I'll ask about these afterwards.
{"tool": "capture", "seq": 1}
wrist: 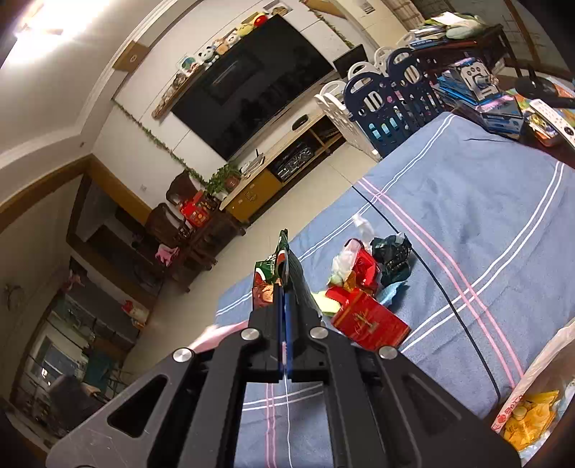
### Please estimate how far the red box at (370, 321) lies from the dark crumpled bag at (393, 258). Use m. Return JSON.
{"value_m": 0.10}

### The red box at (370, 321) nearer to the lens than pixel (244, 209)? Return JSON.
{"value": true}

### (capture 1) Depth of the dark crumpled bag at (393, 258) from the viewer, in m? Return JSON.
{"value_m": 0.29}

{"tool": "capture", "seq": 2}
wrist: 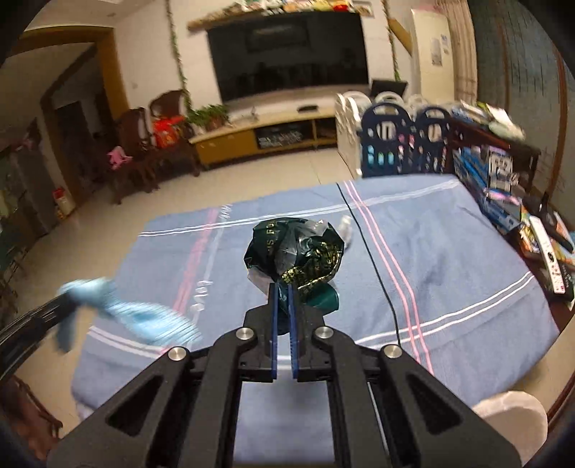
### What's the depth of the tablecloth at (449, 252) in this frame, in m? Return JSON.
{"value_m": 0.31}

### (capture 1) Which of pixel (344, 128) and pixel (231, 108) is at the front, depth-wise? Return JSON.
{"value": "pixel (344, 128)"}

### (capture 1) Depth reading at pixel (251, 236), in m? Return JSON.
{"value_m": 2.24}

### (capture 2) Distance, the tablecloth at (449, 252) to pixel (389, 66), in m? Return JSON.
{"value_m": 2.65}

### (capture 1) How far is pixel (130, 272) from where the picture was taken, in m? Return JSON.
{"value_m": 3.95}

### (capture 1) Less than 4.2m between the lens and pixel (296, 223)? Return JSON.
{"value": true}

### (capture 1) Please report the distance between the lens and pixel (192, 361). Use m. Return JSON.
{"value_m": 0.06}

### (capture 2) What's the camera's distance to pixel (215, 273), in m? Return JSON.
{"value_m": 0.38}

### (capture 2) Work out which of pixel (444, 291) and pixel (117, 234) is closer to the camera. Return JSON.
{"value": "pixel (444, 291)"}

